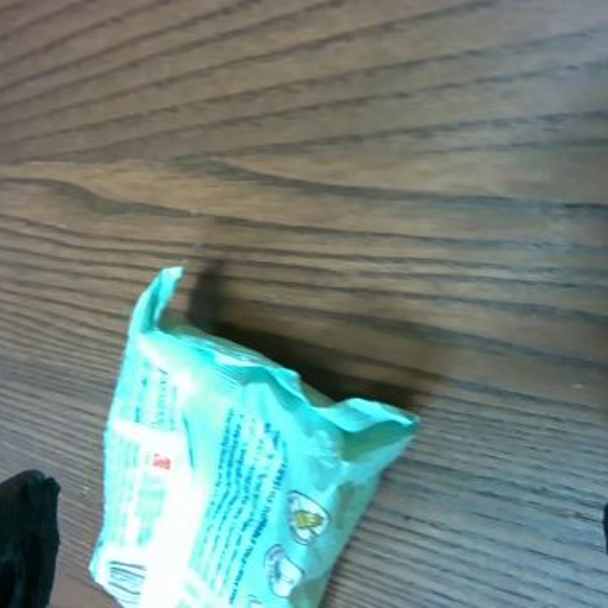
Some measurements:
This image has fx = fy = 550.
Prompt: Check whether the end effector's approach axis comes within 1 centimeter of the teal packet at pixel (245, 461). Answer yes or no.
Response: no

